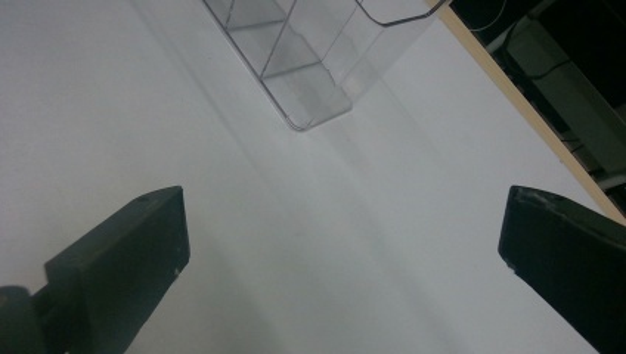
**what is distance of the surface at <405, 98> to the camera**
26.1 cm

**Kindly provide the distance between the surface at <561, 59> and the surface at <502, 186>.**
146.2 cm

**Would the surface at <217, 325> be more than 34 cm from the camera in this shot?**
no

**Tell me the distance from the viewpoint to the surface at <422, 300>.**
18.8 cm

